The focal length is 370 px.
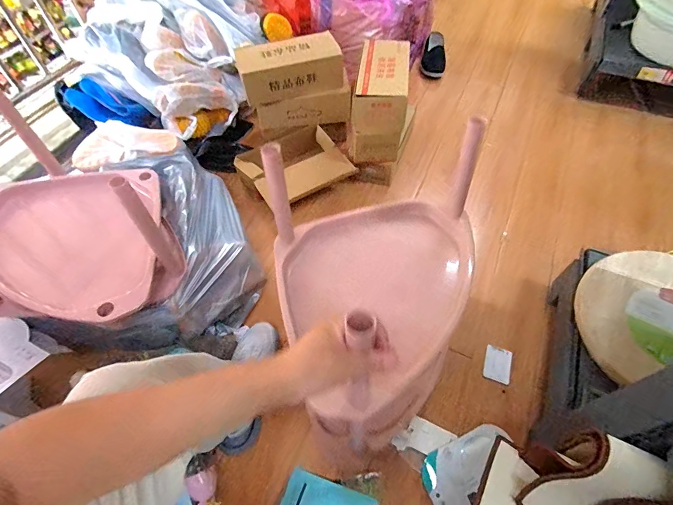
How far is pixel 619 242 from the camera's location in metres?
1.064

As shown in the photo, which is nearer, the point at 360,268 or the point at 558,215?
the point at 360,268

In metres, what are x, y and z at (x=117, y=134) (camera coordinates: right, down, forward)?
(-0.518, -0.280, 0.887)

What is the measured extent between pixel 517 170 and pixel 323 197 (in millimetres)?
651

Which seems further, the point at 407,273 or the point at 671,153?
the point at 671,153

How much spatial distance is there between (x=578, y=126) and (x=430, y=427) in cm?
121.6

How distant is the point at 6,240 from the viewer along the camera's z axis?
0.831 metres

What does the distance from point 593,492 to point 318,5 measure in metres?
1.510

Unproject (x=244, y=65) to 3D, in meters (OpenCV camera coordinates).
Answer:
(-0.275, -0.557, 1.116)

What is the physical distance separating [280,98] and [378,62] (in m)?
0.317

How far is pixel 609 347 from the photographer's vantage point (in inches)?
28.07

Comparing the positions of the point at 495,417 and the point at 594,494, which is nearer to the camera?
the point at 594,494

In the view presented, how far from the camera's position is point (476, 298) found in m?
0.978

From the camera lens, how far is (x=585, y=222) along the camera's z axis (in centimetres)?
112.4

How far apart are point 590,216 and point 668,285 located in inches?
16.93

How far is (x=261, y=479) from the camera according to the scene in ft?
2.497

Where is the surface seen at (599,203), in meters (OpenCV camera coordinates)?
(0.816, -0.153, 1.162)

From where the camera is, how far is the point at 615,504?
497mm

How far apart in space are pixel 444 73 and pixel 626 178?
79.6 cm

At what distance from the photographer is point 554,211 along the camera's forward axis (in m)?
1.152

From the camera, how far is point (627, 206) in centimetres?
114.3

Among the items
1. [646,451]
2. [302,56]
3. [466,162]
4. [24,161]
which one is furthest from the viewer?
[24,161]

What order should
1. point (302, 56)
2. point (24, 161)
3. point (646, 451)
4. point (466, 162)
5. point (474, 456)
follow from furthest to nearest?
point (24, 161) > point (302, 56) > point (474, 456) > point (466, 162) > point (646, 451)
